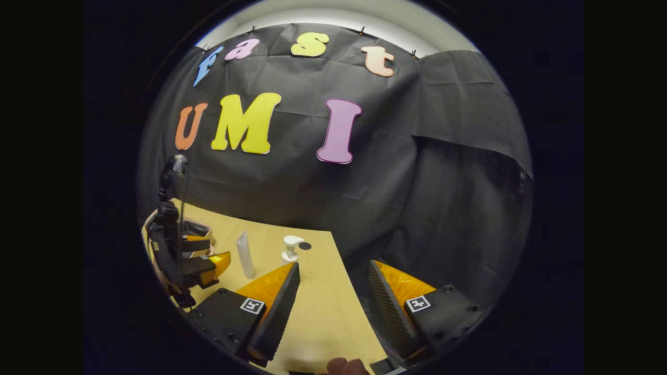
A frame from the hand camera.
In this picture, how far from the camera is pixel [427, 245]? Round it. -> 0.76 metres
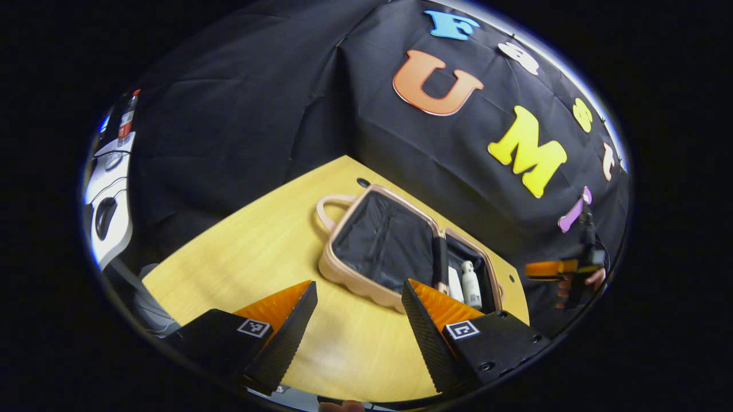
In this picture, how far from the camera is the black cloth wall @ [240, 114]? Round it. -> 0.42 metres
